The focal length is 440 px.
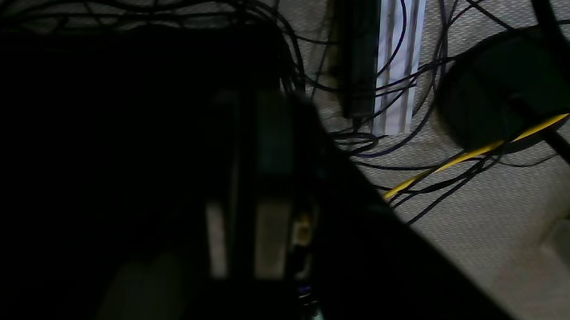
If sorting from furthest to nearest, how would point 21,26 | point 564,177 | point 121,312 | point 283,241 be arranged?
point 564,177 → point 21,26 → point 283,241 → point 121,312

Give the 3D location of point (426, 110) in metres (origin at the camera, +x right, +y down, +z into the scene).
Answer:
(0.229, -0.082, 0.729)

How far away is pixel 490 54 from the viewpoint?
65.3 centimetres

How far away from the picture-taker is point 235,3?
62.2 cm

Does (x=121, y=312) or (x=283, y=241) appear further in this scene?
(x=283, y=241)

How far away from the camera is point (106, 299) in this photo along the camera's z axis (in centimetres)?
6.2

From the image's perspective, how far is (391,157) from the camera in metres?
0.793

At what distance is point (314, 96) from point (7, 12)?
1.579 feet

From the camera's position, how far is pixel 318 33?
65.2 centimetres

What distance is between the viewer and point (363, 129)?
0.723 m

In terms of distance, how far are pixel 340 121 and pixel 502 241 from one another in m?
0.486

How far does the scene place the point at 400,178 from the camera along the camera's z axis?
0.823 meters

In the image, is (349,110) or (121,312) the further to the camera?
(349,110)

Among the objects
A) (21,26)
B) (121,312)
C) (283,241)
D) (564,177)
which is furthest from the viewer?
(564,177)

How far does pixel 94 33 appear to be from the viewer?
0.638m

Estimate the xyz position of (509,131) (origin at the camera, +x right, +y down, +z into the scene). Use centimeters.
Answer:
(35.9, -4.7, 72.6)

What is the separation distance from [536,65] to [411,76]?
183 millimetres

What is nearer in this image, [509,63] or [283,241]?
[283,241]

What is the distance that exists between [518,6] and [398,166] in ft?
1.039

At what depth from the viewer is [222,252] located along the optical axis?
0.305 feet

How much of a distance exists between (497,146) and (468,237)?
273 millimetres

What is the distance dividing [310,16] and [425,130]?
283 mm

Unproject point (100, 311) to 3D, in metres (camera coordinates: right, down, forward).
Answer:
(-0.026, 0.021, 0.060)
